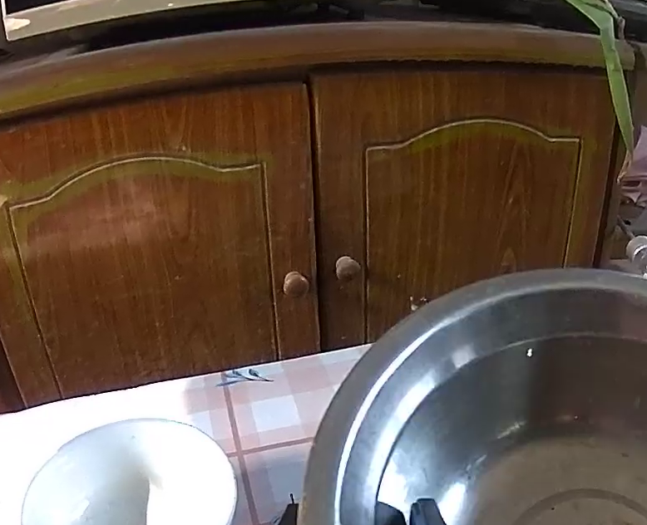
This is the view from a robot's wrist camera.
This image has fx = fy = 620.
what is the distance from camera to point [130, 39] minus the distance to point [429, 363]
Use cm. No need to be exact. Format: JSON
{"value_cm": 49}
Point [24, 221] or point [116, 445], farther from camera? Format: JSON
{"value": "point [24, 221]"}
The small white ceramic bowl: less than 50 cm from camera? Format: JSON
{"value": true}
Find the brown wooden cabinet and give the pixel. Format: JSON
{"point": [135, 225]}
